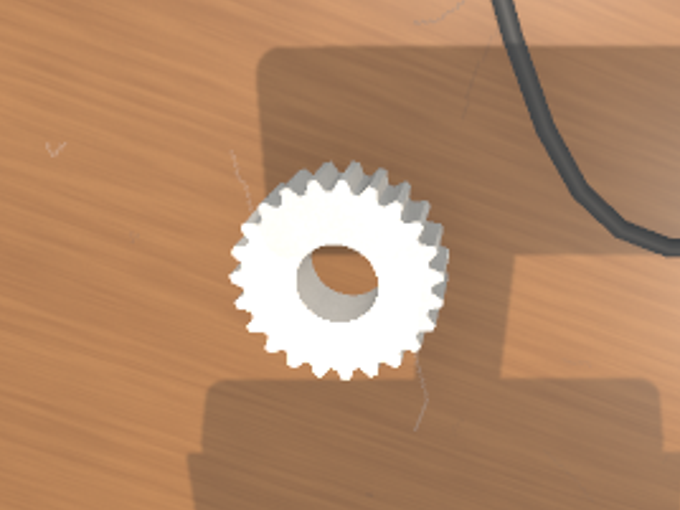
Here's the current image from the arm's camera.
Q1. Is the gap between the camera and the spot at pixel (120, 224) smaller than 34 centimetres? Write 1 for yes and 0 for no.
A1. 1

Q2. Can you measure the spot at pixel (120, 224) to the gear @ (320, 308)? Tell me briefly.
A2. The spot at pixel (120, 224) and the gear @ (320, 308) sit about 4.4 centimetres from each other.

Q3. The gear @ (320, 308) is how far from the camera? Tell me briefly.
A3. Looking through the camera, the gear @ (320, 308) is about 17.5 centimetres away.

